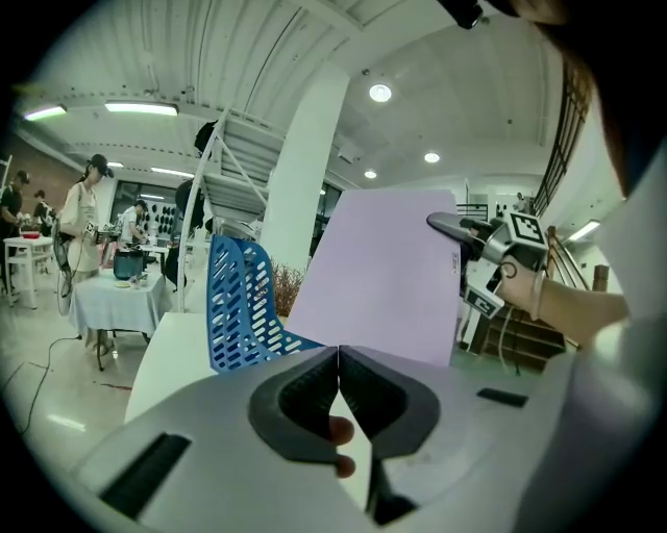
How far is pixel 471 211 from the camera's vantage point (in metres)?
4.522

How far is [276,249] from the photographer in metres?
0.798

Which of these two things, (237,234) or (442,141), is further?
(442,141)

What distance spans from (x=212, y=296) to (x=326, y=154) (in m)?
1.017

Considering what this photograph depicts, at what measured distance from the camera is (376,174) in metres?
6.699

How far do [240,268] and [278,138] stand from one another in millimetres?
1212

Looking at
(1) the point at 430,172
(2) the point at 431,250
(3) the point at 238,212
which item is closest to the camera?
(2) the point at 431,250

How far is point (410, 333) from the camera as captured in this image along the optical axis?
18.6cm

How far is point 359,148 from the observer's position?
5.418 metres

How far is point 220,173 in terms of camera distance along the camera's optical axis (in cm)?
146.4

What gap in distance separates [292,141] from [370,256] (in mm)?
943

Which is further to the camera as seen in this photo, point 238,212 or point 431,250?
point 238,212

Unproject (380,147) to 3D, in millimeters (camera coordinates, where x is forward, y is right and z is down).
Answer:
(5119, 1764, -4708)

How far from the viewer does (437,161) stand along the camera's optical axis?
4852 millimetres

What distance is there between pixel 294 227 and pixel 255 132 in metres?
0.841

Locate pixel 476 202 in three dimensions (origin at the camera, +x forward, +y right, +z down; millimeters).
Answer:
(4533, 5374, -2496)

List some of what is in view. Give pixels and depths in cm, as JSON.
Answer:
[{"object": "folder", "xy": [386, 280], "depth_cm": 22.7}, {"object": "holder", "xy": [239, 307], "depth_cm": 24.8}]

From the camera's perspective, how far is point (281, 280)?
468mm
